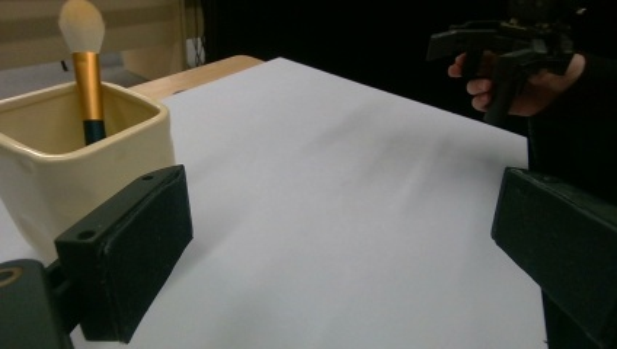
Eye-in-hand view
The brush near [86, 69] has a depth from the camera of 21.2 centimetres.
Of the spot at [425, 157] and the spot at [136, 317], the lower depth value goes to the spot at [136, 317].
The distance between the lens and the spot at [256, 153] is 38.2 centimetres.
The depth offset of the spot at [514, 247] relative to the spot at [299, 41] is -116.6 centimetres.
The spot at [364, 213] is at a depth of 32.5 centimetres.
